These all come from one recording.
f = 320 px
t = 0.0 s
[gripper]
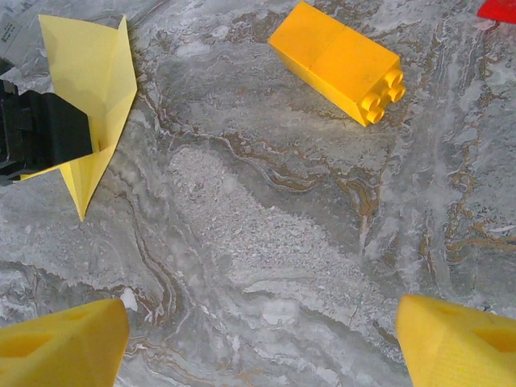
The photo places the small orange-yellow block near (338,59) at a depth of 17.2 centimetres.
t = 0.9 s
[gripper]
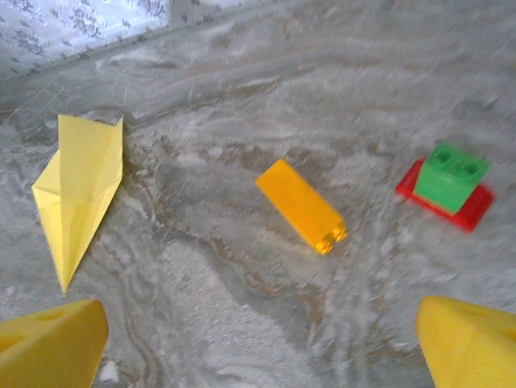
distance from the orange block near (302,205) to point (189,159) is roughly 15.6 centimetres
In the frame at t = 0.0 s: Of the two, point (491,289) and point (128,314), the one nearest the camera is point (491,289).
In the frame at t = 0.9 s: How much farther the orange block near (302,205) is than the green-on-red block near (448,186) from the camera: 5.2 centimetres.
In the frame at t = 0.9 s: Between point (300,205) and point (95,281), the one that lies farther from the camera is point (95,281).
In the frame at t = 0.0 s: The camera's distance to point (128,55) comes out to 31.6 centimetres.
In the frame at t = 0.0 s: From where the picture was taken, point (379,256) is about 17.2 centimetres away.
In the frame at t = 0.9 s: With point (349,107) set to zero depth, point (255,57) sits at 6.6 centimetres.
